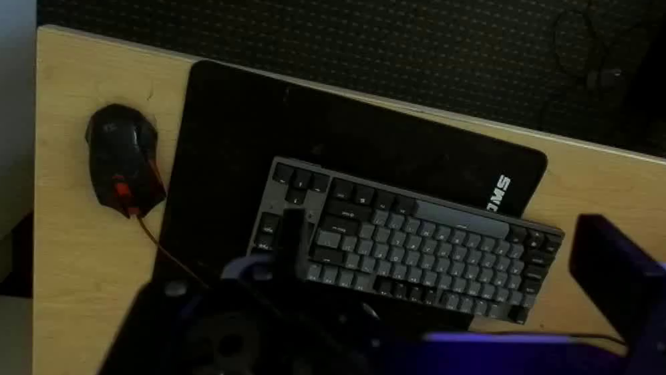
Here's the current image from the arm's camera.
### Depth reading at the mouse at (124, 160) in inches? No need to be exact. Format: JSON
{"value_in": 19}

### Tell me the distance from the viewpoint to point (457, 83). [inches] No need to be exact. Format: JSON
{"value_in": 53}

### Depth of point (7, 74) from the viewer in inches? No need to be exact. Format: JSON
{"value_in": 42}

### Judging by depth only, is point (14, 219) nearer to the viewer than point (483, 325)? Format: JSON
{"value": false}

